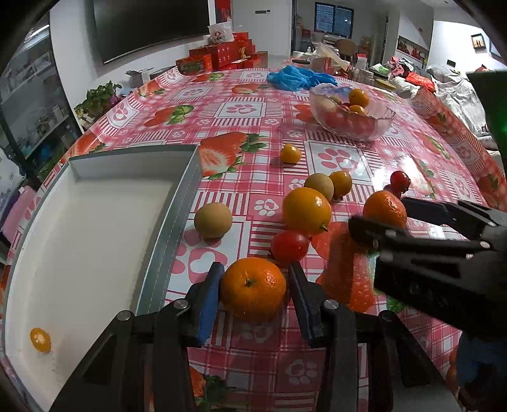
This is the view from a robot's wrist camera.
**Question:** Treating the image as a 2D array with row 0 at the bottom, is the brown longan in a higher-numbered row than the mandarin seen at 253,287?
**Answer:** Yes.

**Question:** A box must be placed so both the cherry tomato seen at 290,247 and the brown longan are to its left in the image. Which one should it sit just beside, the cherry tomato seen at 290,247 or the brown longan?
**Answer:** The cherry tomato.

